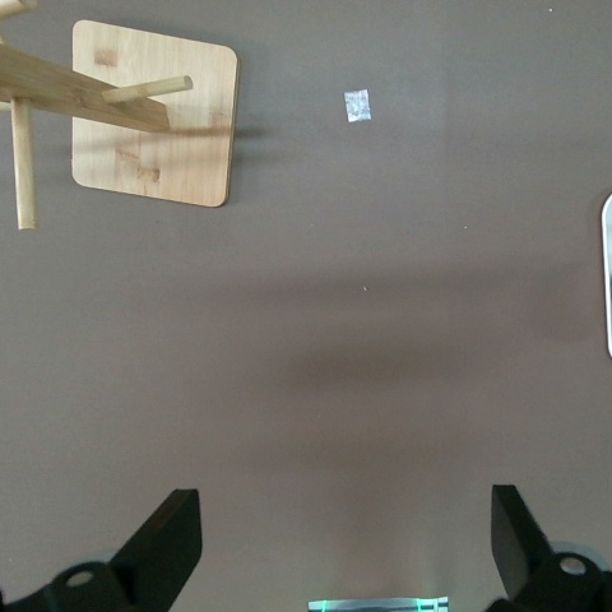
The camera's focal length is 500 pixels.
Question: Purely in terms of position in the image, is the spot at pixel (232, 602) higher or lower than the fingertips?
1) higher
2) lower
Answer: 2

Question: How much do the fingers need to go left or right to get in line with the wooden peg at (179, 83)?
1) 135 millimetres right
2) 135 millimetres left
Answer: 2

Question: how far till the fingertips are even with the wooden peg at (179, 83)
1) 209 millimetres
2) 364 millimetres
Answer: 1

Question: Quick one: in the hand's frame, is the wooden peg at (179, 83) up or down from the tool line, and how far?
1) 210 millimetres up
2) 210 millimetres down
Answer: 1

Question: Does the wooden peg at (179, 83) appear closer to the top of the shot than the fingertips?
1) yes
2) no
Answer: 1

